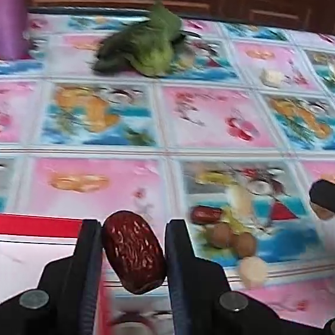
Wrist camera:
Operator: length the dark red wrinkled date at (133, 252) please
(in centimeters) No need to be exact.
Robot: 3 cm
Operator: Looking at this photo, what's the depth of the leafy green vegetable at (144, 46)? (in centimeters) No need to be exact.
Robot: 47 cm
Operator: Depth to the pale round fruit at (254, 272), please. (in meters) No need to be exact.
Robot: 0.26 m
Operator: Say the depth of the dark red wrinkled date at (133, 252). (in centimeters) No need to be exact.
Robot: 11 cm
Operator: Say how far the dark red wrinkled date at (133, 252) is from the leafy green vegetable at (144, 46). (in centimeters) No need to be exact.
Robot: 39 cm
